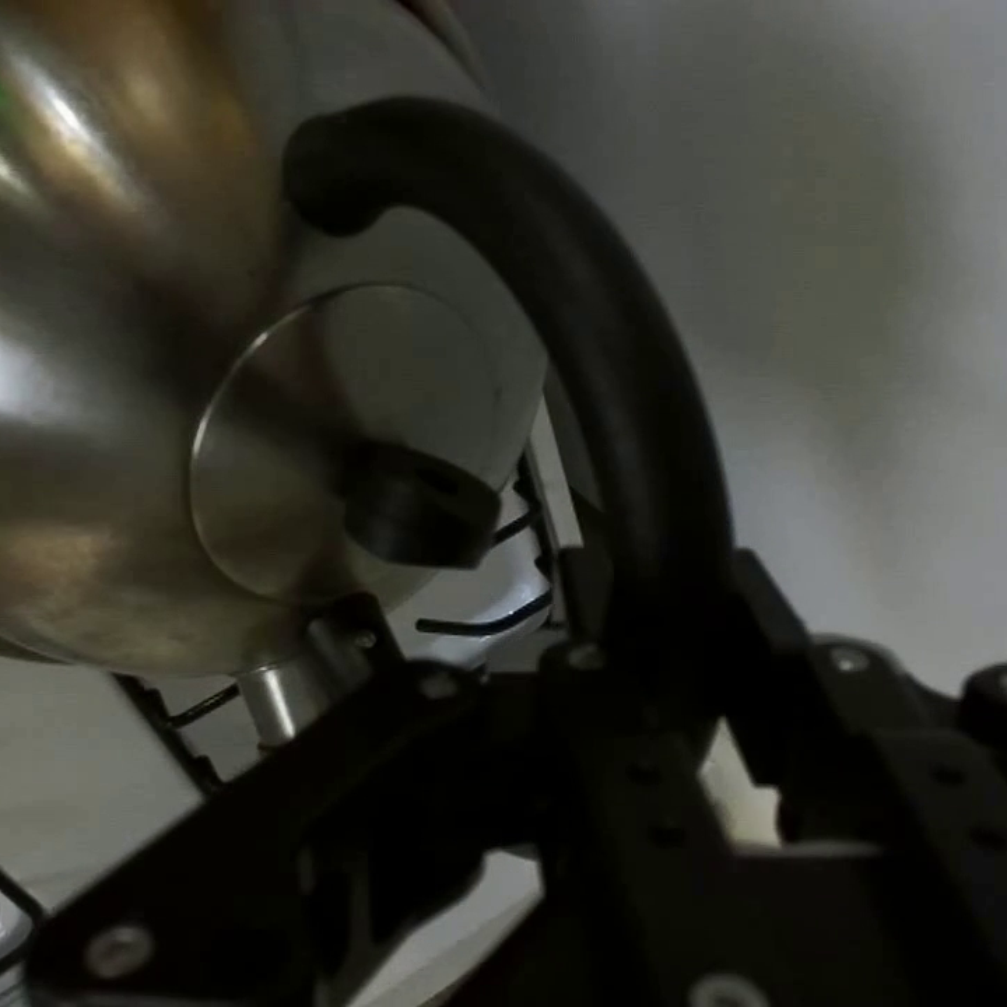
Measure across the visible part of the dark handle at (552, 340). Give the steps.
Physical span ≈ 8.6 cm
Edge pixels: (366, 105), (729, 563)
Apparent span = √((729 - 366)² + (563 - 105)²) = 584 px
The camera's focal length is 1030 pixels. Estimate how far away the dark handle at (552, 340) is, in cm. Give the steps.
Depth = focal length · physical span / apparent span = 1030 · 8.6 / 584 = 15.2 cm
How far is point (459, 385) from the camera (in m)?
0.21
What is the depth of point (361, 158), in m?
0.16
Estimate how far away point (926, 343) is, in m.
0.42
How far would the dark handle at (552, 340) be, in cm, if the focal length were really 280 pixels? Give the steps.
Depth = focal length · physical span / apparent span = 280 · 8.6 / 584 = 4.1 cm
